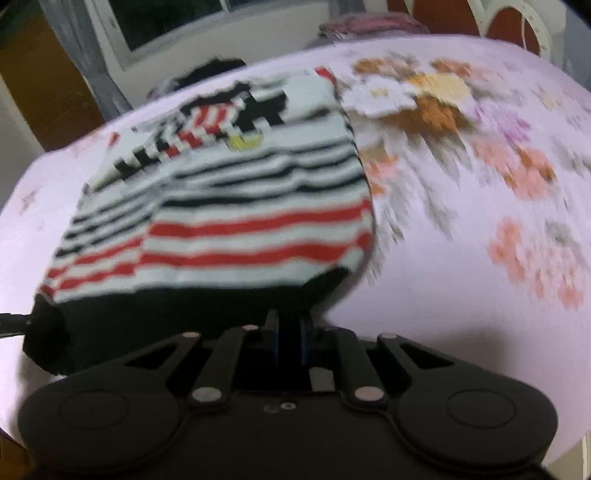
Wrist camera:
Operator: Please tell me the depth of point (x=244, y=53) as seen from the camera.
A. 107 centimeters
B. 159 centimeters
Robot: B
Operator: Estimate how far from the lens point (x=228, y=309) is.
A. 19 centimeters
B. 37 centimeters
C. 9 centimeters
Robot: A
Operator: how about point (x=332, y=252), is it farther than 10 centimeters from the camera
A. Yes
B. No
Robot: A
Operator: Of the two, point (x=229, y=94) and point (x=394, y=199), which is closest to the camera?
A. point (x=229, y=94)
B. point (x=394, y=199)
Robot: B
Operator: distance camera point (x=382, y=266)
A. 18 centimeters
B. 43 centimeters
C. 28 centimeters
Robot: A
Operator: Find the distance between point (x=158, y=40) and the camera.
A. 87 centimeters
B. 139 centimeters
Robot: B
